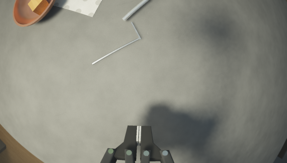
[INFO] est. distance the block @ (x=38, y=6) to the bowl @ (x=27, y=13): 4 centimeters
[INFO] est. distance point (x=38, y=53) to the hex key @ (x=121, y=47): 12 centimeters
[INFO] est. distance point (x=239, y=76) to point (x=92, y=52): 23 centimeters
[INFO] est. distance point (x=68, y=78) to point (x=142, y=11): 13 centimeters
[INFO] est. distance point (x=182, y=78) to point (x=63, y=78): 16 centimeters
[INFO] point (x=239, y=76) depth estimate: 18 centimeters
